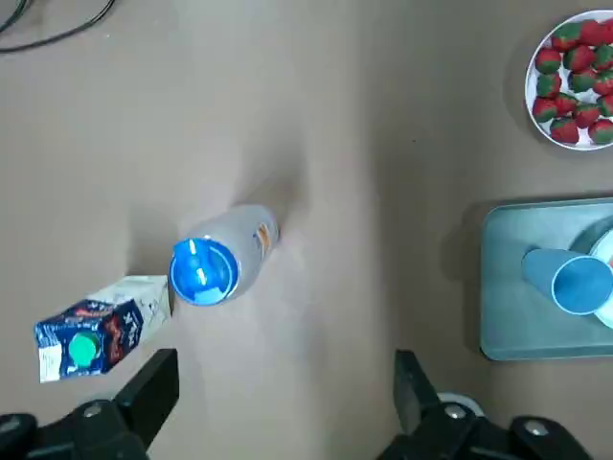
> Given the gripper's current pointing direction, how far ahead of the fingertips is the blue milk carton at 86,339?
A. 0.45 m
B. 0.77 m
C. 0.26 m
C.
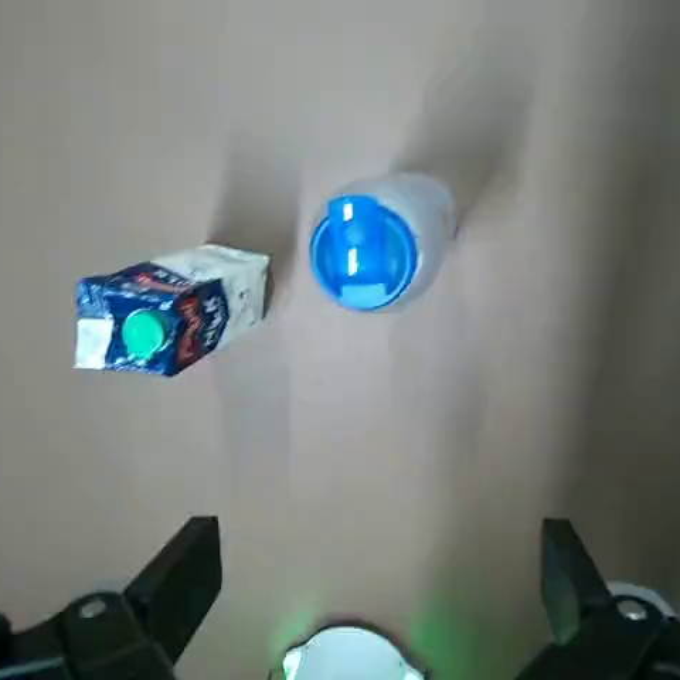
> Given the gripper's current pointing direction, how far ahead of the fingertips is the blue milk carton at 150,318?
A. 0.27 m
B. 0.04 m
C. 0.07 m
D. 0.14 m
A.
